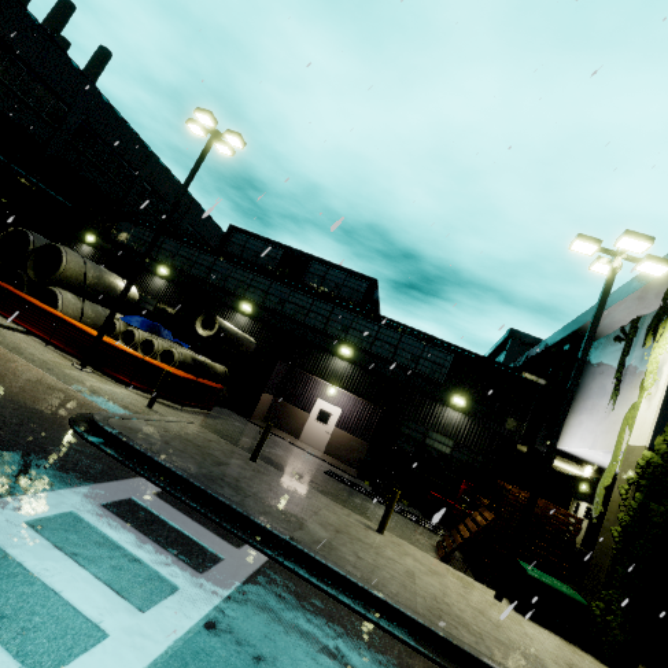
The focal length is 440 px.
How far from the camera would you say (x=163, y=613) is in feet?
16.2

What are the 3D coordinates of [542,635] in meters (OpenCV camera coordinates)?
(4.54, 6.59, 10.47)

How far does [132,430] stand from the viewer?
10119mm

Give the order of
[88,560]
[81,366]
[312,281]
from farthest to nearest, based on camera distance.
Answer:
[312,281] → [81,366] → [88,560]

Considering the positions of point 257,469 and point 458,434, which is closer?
point 257,469

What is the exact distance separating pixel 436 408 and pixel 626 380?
321 inches

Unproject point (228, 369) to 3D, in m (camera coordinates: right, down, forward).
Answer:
(-5.78, 1.88, 23.72)

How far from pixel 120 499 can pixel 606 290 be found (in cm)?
1295

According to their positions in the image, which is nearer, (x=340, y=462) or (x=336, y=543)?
(x=336, y=543)

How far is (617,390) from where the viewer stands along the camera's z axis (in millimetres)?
15644

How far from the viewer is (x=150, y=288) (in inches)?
1006

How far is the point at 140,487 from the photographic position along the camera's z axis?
7.91 metres

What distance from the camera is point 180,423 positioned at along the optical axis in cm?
1339

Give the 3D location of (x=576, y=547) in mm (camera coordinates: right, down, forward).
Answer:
(10843, 9535, 21235)

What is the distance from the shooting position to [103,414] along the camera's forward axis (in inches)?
395

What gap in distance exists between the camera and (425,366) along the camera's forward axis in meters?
22.4

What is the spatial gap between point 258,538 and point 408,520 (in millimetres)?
10380

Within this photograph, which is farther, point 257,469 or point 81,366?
point 81,366

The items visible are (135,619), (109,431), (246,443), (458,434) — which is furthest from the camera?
(458,434)

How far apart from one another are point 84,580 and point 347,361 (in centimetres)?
1842

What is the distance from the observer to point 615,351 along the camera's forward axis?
685 inches

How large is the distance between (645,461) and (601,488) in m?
2.78

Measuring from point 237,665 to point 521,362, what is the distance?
2756 centimetres
